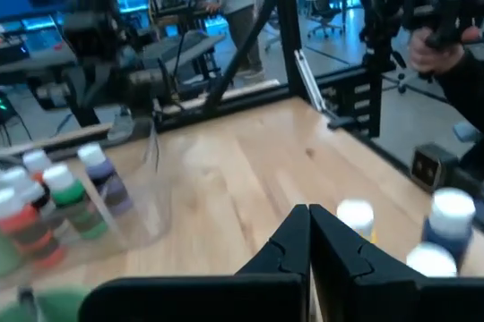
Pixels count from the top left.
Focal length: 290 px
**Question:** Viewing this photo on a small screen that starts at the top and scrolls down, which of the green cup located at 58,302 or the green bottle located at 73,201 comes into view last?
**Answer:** the green cup

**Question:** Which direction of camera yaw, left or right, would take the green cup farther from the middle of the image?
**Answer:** right

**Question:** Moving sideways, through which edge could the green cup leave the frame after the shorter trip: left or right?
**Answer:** left

